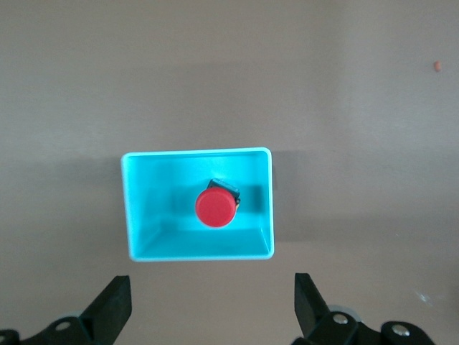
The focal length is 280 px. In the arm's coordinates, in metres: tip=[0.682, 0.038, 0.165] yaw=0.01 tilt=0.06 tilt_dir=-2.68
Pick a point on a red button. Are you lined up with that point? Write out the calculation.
Red button: at (214, 208)
Where the gripper would land: (227, 227)
Gap right in the picture: about -0.012 m
Gap up in the picture: about 0.020 m
Picture right, in the arm's axes = (cos(yaw), sin(yaw)) = (cos(0.01), sin(0.01)) = (1.000, 0.010)
Picture up, in the arm's axes = (-sin(yaw), cos(yaw)) = (-0.010, 1.000)
Move = gap right * picture right + gap up * picture up = -0.012 * (1.000, 0.010) + 0.020 * (-0.010, 1.000) = (-0.012, 0.020) m
New position = tip + move = (0.682, 0.038) + (-0.012, 0.020) = (0.670, 0.058) m
Length of the move = sqrt((-0.012)^2 + 0.020^2) = 0.023 m
Lined up (within 0.02 m)? 0.023 >= 0.02, so no
